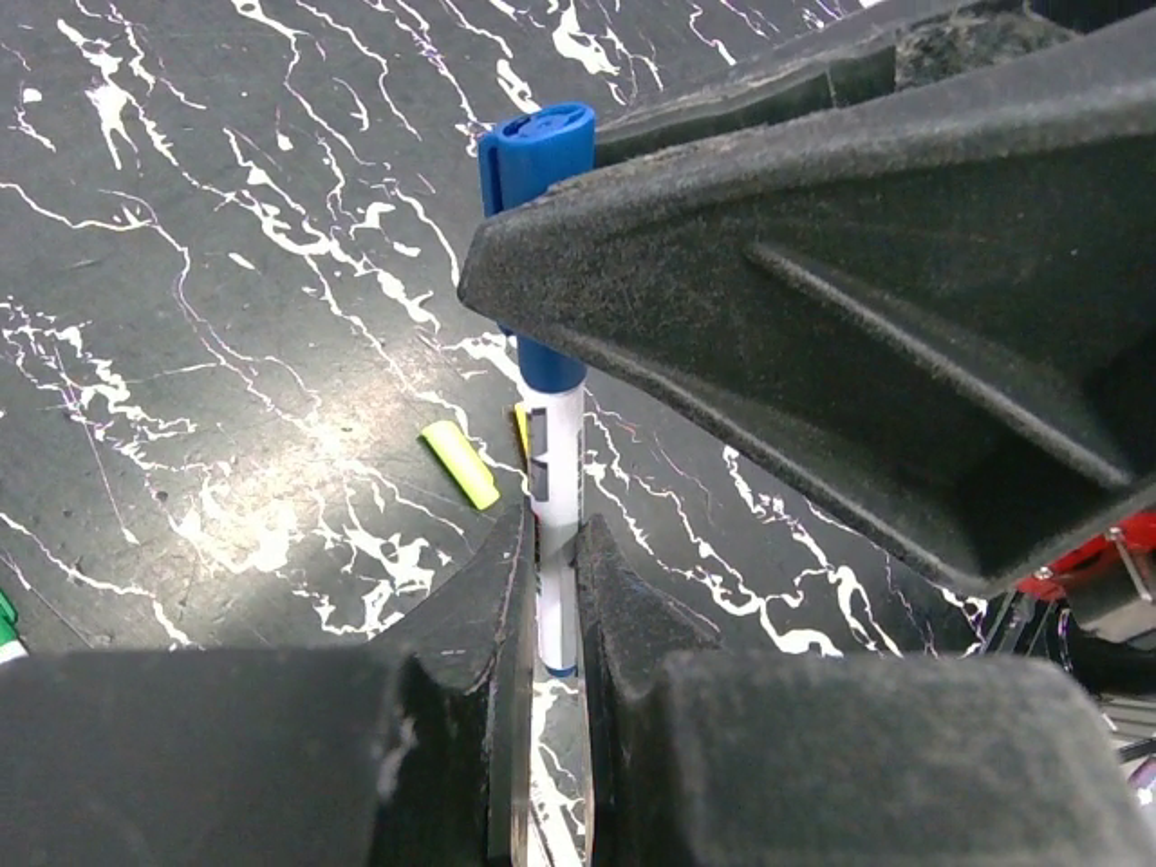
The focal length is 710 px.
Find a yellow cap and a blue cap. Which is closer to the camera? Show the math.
Yellow cap: at (447, 441), depth ≈ 29.8 cm
Blue cap: at (531, 152), depth ≈ 8.6 cm
Compare the depths: 8.6 < 29.8
Closer: blue cap
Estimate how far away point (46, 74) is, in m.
0.272
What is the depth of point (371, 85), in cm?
32.7
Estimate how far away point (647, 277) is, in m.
0.084
